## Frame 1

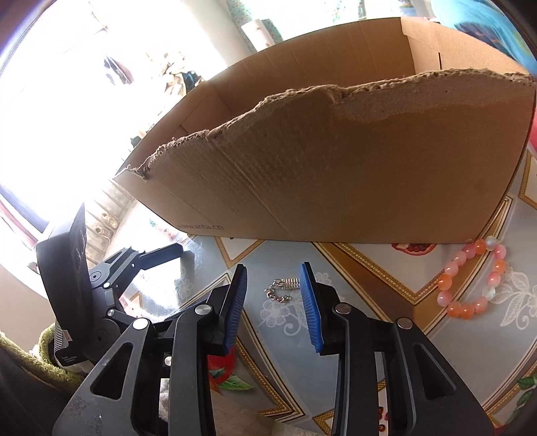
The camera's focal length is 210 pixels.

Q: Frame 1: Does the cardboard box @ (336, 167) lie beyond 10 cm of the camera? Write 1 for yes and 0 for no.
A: 0
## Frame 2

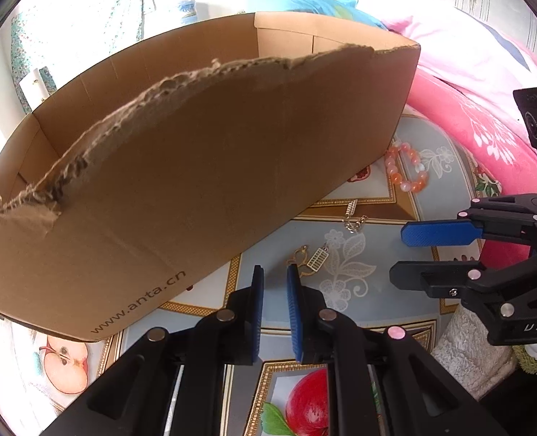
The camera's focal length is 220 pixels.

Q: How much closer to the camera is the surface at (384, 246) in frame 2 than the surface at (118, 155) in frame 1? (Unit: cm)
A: 167.2
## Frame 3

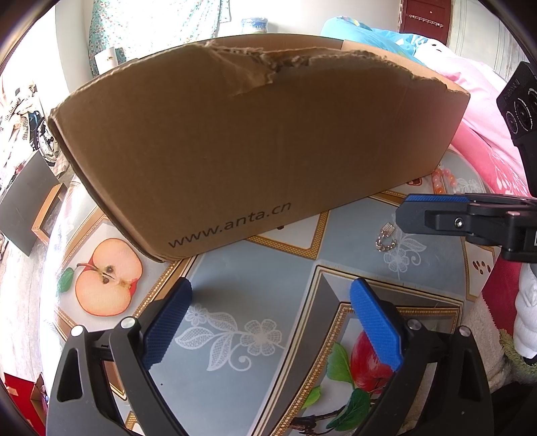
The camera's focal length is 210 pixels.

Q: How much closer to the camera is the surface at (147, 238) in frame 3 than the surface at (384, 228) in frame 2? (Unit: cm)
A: 5.0
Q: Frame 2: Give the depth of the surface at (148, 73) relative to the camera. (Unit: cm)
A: 18.7
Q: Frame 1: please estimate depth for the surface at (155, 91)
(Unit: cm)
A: 152.7
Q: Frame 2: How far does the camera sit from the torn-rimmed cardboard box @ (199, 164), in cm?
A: 7.1
